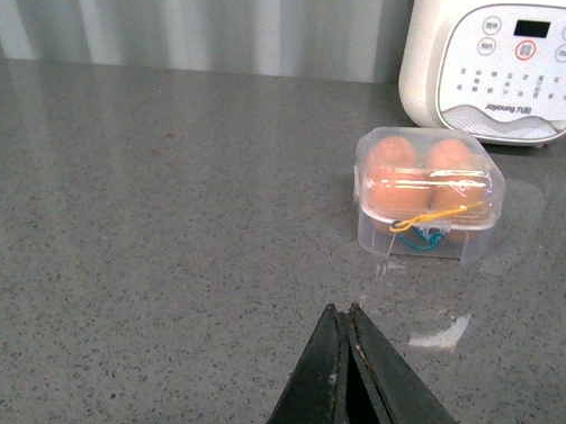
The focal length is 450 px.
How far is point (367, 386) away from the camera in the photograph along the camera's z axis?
72mm

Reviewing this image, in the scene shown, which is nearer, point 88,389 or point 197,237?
point 88,389

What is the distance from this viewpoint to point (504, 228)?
36.5 centimetres

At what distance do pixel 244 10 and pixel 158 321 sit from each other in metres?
0.588

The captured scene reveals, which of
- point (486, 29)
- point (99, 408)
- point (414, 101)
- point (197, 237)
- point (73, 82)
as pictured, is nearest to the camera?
point (99, 408)

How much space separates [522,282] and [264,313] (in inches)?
7.13

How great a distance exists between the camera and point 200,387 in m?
0.225

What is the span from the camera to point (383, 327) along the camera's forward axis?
0.864ft

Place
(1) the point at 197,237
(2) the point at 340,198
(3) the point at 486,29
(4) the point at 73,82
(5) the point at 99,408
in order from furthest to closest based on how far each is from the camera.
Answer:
1. (4) the point at 73,82
2. (3) the point at 486,29
3. (2) the point at 340,198
4. (1) the point at 197,237
5. (5) the point at 99,408

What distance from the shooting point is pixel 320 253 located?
1.066 ft

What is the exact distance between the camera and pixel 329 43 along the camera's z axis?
0.717m

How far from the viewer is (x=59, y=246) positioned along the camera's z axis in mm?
324

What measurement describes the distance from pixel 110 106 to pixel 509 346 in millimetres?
539

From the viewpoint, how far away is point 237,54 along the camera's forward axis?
2.451 ft

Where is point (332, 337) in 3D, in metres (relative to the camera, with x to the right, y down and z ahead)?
(0.009, 0.024, 0.084)

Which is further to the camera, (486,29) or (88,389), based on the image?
(486,29)

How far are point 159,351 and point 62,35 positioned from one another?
71.1cm

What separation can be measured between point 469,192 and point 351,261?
0.093 metres

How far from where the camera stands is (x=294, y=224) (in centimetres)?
35.9

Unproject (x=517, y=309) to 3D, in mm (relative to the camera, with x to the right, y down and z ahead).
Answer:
(150, 63, 281)

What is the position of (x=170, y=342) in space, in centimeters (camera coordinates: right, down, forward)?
(-6.3, 7.3, 25.0)

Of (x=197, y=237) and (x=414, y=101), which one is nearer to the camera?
(x=197, y=237)

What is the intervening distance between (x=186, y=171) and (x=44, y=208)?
12.7cm
